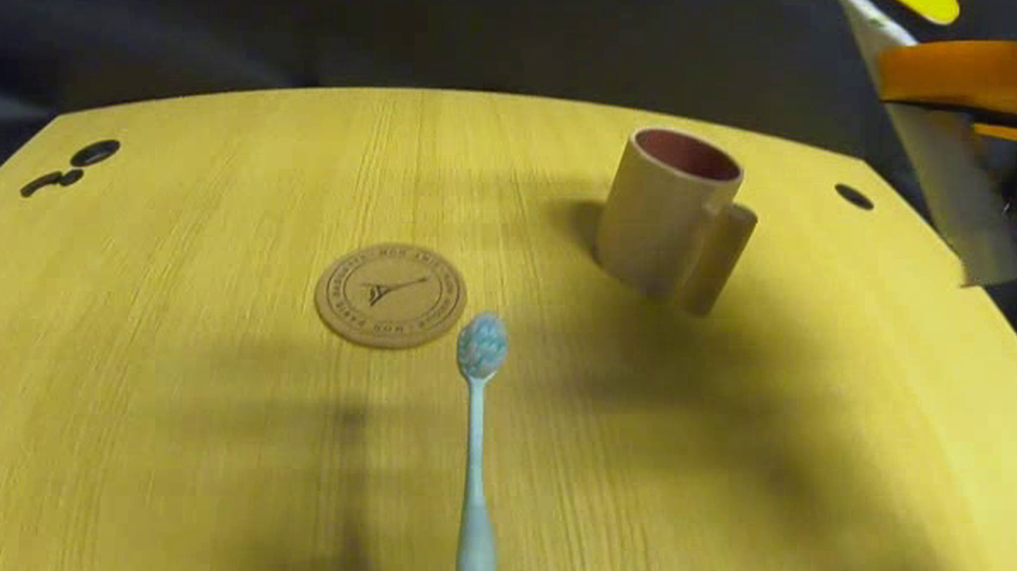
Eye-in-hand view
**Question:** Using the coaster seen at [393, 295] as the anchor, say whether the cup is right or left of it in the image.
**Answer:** right

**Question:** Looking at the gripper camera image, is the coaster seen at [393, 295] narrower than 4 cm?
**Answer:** Nope.

